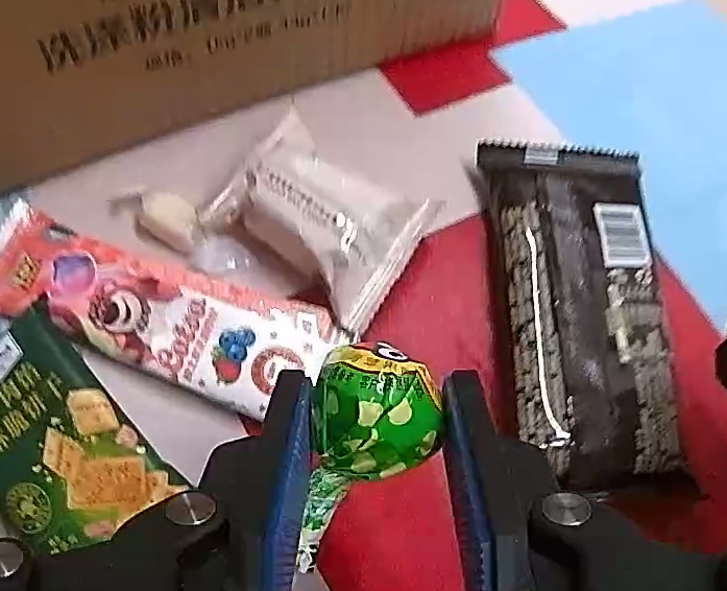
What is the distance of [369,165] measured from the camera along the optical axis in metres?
0.224

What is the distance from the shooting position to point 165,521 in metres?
0.078

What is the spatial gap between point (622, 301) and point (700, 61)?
0.164 meters

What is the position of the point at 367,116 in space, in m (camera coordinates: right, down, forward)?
(0.001, -0.067, 0.235)

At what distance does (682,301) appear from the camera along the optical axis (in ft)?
0.668

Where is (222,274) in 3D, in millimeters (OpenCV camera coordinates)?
(-44, -6, 200)

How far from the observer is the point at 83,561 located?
0.244 feet

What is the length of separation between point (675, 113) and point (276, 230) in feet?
0.595

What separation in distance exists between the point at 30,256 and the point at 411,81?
158 millimetres

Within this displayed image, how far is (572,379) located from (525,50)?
157 mm

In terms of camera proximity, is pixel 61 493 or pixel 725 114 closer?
pixel 61 493

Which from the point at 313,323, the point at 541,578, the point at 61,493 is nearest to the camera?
the point at 541,578

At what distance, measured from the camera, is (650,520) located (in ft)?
0.551

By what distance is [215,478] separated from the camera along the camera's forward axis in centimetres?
9.1

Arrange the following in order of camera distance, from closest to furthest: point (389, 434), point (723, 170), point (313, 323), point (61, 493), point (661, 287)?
point (389, 434) → point (61, 493) → point (313, 323) → point (661, 287) → point (723, 170)

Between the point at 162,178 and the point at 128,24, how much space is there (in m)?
0.059

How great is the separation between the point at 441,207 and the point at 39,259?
0.133 meters

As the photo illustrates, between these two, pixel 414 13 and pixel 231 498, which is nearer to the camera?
pixel 231 498

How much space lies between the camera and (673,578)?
6.9cm

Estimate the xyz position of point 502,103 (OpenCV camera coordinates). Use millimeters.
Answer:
(55, -75, 242)

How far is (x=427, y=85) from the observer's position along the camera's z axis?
244 millimetres

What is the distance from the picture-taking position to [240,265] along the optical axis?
201 mm
